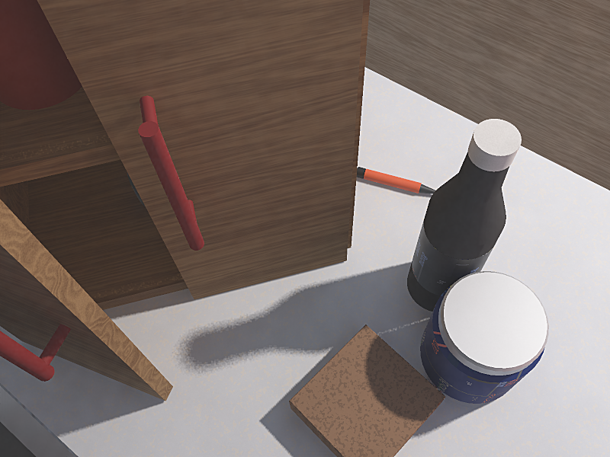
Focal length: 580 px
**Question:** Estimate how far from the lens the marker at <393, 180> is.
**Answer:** 24.4 inches

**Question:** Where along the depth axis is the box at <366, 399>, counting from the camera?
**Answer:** 19.2 inches

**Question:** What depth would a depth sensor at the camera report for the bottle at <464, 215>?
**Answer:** 16.5 inches

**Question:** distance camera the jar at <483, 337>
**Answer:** 17.4 inches

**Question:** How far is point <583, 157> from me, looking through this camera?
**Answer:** 40.7 inches

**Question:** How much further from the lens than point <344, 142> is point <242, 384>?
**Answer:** 4.6 inches

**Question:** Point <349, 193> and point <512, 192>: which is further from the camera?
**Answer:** Point <512, 192>

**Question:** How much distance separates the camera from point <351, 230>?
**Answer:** 22.1 inches

